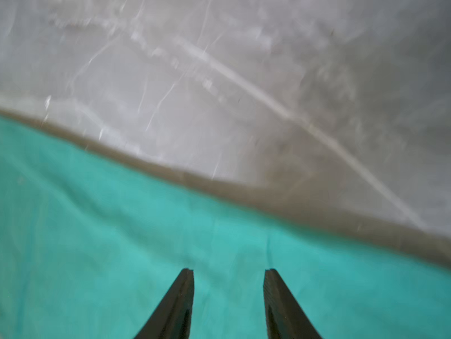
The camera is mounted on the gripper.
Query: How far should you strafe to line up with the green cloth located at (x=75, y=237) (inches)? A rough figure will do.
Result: left: 6
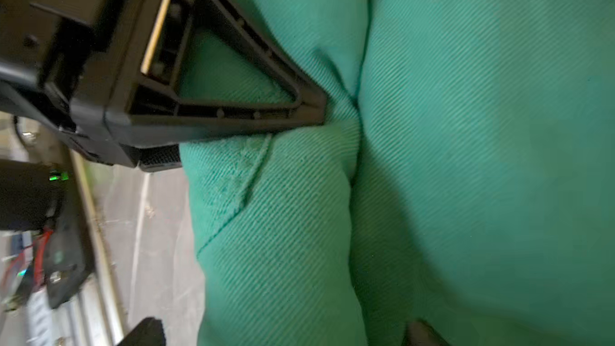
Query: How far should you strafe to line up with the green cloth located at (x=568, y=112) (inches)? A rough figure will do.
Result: right: 4
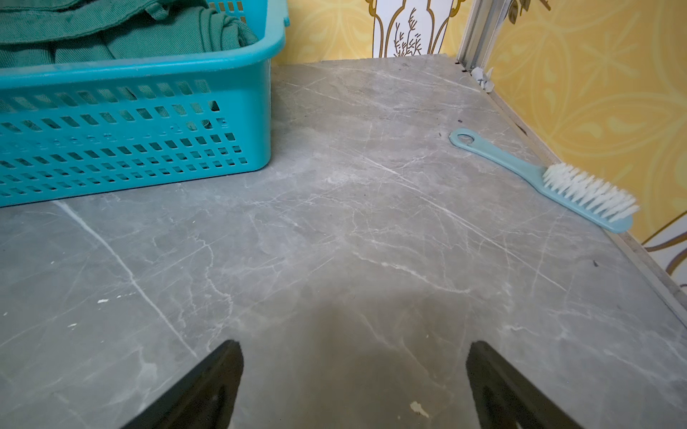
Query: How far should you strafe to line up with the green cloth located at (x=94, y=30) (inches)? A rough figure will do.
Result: left: 9
